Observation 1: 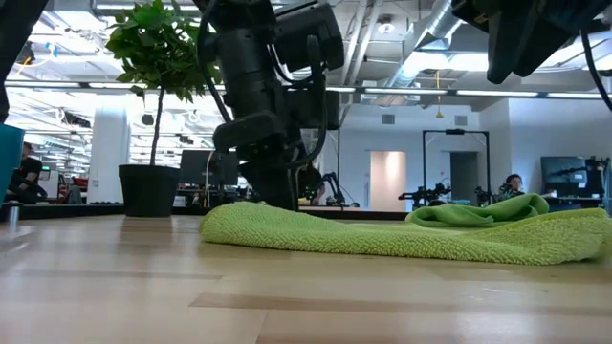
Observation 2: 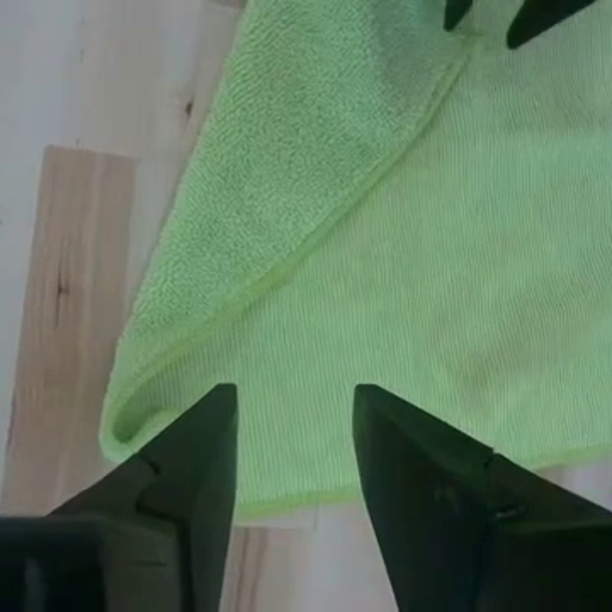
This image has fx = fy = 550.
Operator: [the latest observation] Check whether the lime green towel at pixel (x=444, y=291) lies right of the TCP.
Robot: yes
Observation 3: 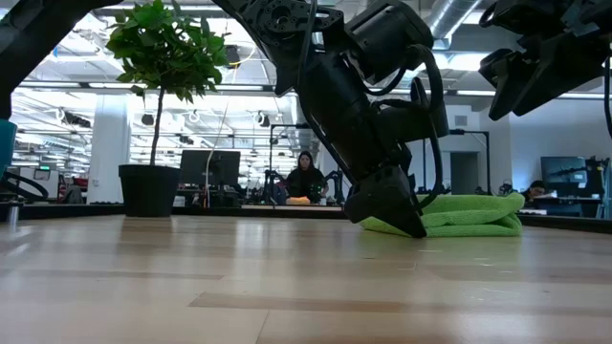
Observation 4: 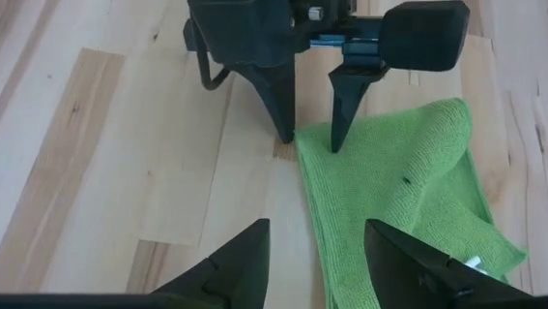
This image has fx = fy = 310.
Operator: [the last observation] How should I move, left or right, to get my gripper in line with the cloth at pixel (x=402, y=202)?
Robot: I'd say right.
